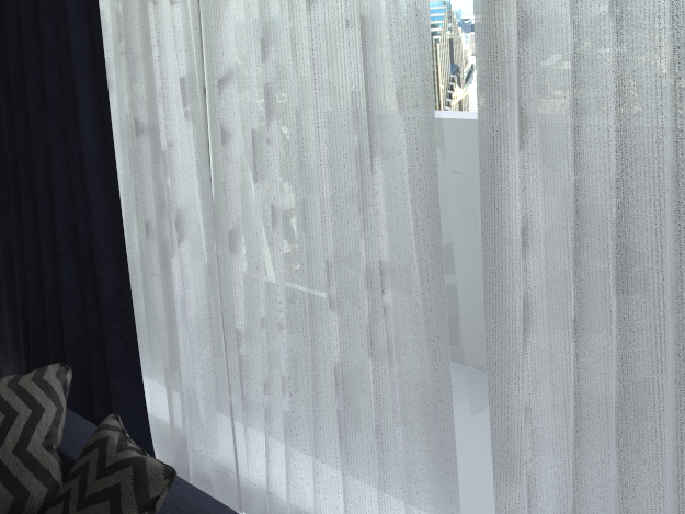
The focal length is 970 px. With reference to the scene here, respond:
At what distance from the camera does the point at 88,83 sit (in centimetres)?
379

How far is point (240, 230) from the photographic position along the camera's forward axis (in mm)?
3190

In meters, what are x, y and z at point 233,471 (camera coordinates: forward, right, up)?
(3.57, -0.39, -0.76)

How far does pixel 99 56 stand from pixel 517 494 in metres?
2.28

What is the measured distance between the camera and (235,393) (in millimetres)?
3475

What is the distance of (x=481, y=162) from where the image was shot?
2.26 m

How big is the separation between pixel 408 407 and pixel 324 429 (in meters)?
0.45

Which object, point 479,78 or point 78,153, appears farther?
point 78,153

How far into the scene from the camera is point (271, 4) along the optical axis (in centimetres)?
284

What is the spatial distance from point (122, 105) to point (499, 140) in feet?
6.59

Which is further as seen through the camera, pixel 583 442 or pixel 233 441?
pixel 233 441

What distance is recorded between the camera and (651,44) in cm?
187

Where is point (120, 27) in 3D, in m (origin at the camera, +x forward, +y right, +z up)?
(3.62, -0.85, 0.87)

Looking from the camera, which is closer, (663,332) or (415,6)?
(663,332)

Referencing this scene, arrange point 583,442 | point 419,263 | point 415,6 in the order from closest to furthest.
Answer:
1. point 583,442
2. point 415,6
3. point 419,263

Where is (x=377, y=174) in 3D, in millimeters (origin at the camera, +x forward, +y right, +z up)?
(2579, 94, 220)

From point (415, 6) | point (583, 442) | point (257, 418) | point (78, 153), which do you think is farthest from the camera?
point (78, 153)

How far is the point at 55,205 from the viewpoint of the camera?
13.5 ft

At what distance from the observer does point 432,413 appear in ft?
8.81

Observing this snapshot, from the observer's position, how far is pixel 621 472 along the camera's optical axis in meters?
2.09

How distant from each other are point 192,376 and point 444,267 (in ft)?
4.57

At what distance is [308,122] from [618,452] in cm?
130

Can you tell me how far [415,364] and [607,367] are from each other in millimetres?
662
